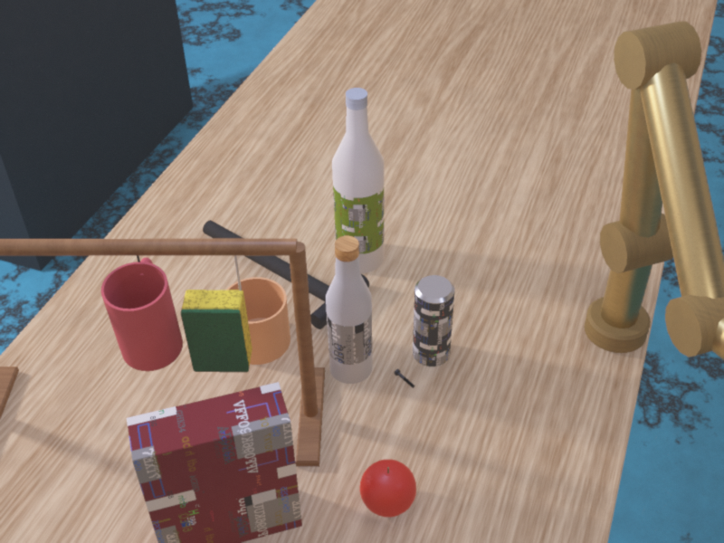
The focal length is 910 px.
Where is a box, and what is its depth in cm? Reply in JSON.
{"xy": [218, 468], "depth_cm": 97.4}
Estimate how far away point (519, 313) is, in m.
1.35
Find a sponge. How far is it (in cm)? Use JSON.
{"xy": [216, 330], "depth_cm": 105.2}
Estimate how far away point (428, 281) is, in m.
1.21
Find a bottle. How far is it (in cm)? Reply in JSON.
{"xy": [359, 185], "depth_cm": 130.4}
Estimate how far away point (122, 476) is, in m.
1.15
